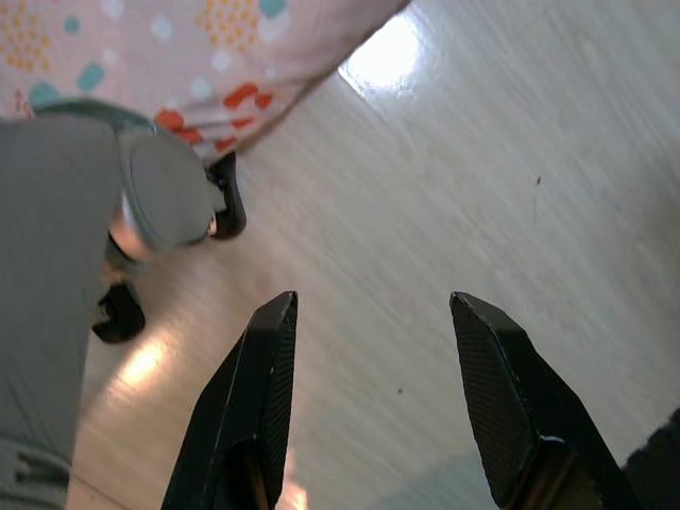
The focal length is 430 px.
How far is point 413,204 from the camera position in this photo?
0.614m

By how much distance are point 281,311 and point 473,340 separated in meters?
0.044

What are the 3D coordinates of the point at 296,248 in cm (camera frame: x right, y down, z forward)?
(-6.5, -0.2, 63.2)

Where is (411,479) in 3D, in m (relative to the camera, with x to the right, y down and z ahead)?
(0.120, 0.391, 0.720)

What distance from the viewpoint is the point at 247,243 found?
625 mm

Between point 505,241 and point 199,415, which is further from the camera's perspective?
point 505,241

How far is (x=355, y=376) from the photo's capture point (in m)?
0.677

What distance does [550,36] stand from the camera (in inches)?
21.95

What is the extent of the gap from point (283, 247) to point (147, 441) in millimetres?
401

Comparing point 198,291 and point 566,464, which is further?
point 198,291

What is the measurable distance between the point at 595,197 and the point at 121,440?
0.829 metres

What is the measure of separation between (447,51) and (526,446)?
0.584 meters

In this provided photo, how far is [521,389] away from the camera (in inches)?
2.88

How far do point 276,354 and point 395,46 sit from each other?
57.1 cm

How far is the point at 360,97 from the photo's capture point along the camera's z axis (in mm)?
581

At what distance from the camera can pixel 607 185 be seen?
2.004 ft

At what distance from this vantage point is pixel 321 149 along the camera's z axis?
0.596 meters

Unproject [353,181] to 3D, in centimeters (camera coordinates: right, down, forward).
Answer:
(1.8, -9.7, 60.8)

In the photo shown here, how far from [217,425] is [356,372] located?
63.1cm

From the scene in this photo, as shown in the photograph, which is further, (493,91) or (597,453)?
(493,91)

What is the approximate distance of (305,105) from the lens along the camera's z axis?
0.580 meters
